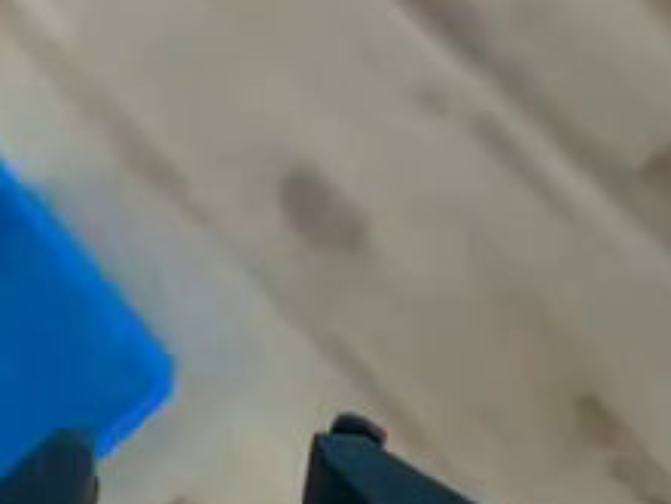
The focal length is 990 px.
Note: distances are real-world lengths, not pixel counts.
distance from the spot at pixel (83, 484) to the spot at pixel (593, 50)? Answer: About 26.9 cm.
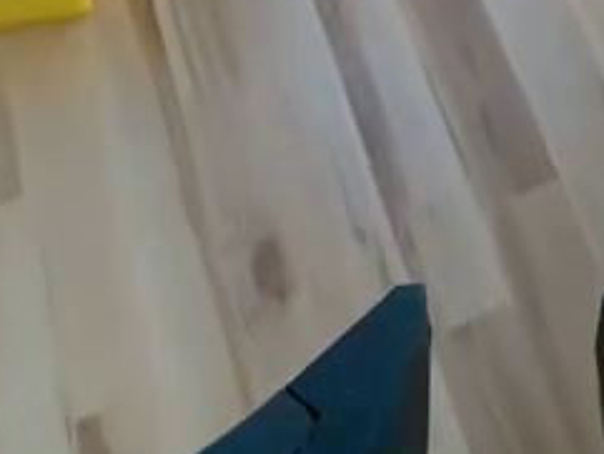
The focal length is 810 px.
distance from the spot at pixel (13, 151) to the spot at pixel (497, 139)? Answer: About 26.7 cm.
